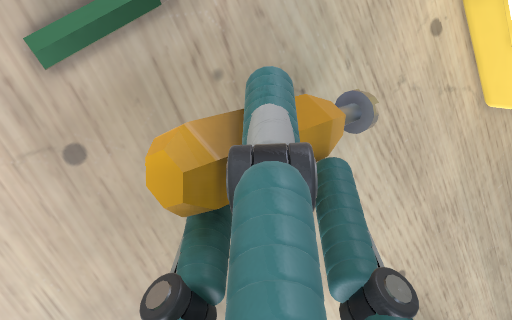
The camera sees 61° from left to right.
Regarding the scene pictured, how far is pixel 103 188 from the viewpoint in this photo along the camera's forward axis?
220mm

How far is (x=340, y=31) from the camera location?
0.873ft

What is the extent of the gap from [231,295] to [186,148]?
5.3 cm

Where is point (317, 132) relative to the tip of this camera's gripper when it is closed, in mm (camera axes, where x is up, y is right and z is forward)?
(12, 15, 10)

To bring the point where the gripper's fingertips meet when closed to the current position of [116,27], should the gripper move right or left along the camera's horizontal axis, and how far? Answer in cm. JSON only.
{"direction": "left", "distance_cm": 6.8}

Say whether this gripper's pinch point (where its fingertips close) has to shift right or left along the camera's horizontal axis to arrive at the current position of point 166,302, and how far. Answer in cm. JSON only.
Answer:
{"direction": "left", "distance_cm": 2.7}

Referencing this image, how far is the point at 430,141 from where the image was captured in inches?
12.49

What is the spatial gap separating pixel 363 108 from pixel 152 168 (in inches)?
4.22

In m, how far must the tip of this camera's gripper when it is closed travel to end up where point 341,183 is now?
0.02

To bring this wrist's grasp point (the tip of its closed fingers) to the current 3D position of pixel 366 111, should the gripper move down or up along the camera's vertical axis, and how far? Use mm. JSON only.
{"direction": "up", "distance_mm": 24}

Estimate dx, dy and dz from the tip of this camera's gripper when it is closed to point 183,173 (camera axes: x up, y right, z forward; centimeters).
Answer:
(0.0, -2.2, -2.9)

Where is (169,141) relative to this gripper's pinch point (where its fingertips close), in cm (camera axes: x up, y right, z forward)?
(0.8, -2.6, -2.5)

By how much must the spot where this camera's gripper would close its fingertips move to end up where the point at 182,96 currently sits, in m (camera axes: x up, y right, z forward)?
(0.037, -0.044, 0.097)

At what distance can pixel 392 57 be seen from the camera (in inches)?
11.32

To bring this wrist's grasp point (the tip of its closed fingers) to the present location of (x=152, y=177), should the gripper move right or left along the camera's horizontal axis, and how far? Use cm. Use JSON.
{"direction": "left", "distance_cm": 3.2}

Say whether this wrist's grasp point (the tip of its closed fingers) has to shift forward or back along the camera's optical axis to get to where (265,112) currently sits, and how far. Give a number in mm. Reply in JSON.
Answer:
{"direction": "back", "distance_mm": 31}

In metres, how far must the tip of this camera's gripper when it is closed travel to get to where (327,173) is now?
0.02

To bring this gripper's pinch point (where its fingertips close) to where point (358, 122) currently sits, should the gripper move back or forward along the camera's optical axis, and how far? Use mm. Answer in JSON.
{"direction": "forward", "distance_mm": 57}

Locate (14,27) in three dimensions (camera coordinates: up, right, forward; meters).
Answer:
(0.058, -0.106, 0.191)
